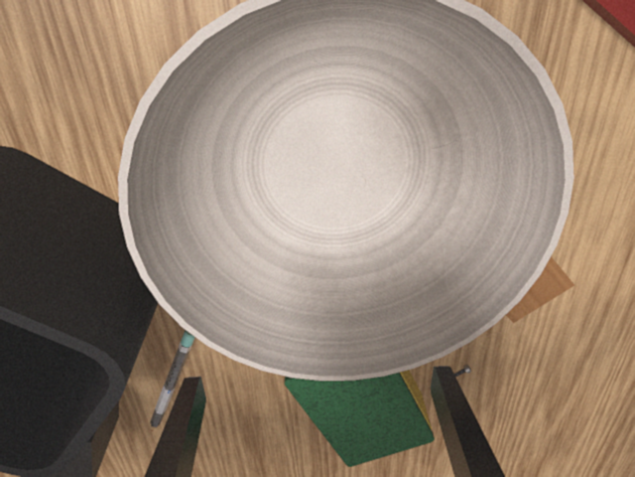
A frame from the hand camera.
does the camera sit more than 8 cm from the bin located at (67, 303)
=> yep
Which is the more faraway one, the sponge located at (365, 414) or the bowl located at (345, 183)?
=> the sponge
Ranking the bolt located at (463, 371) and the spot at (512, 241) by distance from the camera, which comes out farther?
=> the bolt located at (463, 371)
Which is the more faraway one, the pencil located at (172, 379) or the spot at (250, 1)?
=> the pencil located at (172, 379)
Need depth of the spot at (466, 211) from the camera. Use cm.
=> 21.7 cm
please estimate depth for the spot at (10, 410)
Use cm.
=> 21.8 cm
